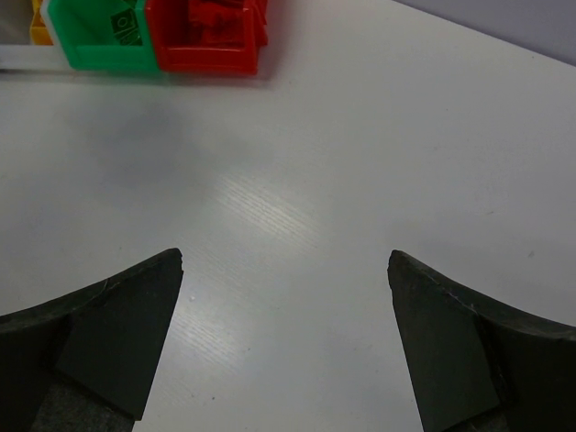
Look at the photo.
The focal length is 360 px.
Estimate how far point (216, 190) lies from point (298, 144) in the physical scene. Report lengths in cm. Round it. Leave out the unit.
11
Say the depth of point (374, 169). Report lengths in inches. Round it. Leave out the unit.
15
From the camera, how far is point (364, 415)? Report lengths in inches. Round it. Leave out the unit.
14
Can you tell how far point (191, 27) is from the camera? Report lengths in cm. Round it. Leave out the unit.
43
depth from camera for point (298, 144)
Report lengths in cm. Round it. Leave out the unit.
41
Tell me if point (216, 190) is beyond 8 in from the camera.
Yes.
